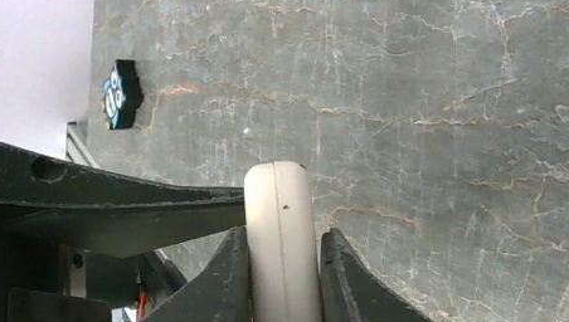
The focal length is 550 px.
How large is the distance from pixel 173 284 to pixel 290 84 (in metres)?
0.25

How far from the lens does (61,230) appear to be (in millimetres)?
167

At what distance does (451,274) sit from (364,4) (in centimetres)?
14.1

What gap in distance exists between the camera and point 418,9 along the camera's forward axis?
0.824ft

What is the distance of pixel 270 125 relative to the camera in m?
0.36

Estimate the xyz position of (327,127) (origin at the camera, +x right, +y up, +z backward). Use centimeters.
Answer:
(2.5, 1.9, -30.9)

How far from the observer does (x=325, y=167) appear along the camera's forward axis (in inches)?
12.29

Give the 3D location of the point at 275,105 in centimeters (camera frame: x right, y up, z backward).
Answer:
(-0.6, 3.6, -35.0)

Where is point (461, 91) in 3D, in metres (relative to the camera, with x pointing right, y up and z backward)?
(0.076, 0.030, -0.233)

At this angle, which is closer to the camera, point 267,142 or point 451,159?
point 451,159

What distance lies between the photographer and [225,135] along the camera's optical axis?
16.00 inches

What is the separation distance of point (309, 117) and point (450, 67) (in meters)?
0.10

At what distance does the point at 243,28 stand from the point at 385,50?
138 millimetres

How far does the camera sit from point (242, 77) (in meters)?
0.38

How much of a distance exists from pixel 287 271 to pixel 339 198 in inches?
7.24

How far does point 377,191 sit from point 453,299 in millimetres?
66

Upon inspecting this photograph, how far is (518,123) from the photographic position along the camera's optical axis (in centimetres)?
21.3

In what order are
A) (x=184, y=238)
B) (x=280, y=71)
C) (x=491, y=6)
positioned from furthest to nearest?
(x=280, y=71)
(x=491, y=6)
(x=184, y=238)

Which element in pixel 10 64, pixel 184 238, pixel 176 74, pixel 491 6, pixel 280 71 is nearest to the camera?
pixel 184 238

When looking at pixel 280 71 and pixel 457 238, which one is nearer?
pixel 457 238

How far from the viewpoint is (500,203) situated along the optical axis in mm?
221

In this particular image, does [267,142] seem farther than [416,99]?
Yes

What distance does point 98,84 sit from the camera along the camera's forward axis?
2.139 feet
